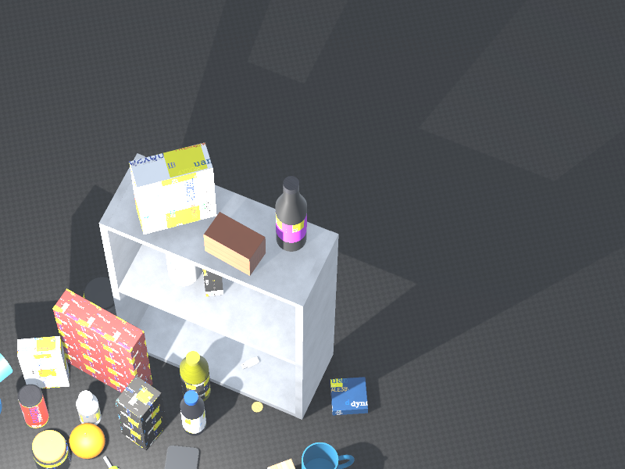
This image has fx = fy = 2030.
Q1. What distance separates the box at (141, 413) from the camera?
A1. 14 feet

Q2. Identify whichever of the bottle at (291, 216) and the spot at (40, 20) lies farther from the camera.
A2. The spot at (40, 20)

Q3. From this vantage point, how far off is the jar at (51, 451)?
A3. 14 feet

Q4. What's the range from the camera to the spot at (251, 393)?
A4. 15 feet

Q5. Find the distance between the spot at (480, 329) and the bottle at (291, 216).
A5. 3 feet

